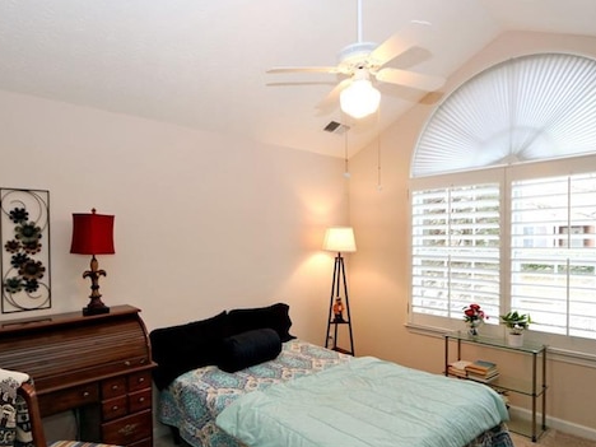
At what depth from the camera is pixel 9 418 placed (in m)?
1.30

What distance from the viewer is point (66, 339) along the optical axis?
87.7 inches

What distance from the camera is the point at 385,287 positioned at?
433cm

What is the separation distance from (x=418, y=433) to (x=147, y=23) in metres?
2.75

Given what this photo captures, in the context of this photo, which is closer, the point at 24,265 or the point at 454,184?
the point at 24,265

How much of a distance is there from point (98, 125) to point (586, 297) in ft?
12.9

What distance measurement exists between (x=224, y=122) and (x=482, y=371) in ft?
10.2

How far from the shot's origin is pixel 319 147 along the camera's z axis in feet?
14.1

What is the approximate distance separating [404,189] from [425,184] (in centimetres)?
24

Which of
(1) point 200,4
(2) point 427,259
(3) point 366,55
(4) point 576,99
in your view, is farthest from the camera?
(2) point 427,259

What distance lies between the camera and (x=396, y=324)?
4.21 meters

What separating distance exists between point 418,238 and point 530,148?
1261mm

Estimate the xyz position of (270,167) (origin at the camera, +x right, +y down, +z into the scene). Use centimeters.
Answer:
(-29, -57, 394)

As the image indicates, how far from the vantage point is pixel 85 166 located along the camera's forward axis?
2683 mm

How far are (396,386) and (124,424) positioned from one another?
1.78 meters

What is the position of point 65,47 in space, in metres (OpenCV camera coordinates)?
(-1.40, -1.05, 2.27)

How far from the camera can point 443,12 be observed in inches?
122

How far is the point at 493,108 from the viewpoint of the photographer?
369 cm

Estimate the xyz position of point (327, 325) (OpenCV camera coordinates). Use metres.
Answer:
(0.35, 1.20, 4.47)

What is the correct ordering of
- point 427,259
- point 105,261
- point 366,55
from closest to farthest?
point 366,55
point 105,261
point 427,259

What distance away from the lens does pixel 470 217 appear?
146 inches

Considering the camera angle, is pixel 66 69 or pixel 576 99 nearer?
pixel 66 69

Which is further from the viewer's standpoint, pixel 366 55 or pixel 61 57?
pixel 61 57
